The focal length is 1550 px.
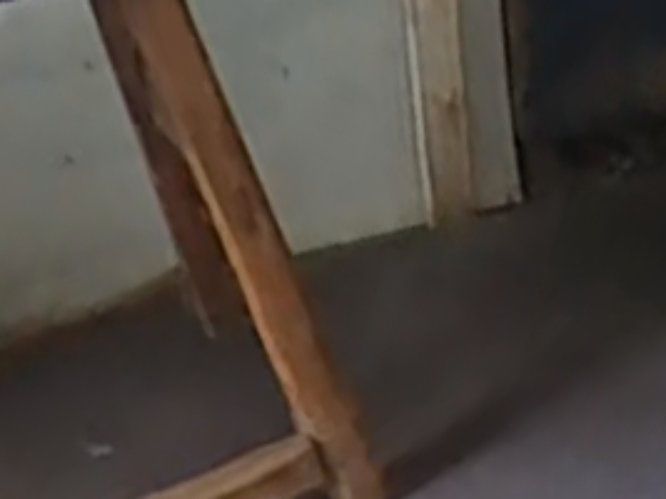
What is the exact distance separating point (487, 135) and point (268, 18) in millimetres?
253

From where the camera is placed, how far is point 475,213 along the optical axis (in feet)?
4.870

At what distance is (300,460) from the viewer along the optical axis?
1.136 metres

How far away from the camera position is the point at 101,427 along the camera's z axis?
51.87 inches

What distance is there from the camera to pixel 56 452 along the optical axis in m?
1.291

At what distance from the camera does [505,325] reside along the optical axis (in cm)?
150.5

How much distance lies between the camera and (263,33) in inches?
51.30

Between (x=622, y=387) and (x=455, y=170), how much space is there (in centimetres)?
34.2

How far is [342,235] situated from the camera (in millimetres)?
1462

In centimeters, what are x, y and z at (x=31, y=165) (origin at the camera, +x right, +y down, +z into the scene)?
(-25.5, -7.1, 133.5)

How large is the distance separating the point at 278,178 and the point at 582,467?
1.467 feet

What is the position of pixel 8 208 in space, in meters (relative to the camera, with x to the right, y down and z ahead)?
(-0.275, -0.036, 1.344)

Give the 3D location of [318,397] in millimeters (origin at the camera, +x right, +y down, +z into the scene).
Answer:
(-10, 106, 1120)

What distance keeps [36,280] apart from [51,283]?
0.016 metres

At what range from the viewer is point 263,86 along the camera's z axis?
134.8 cm

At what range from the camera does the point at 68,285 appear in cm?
139.2
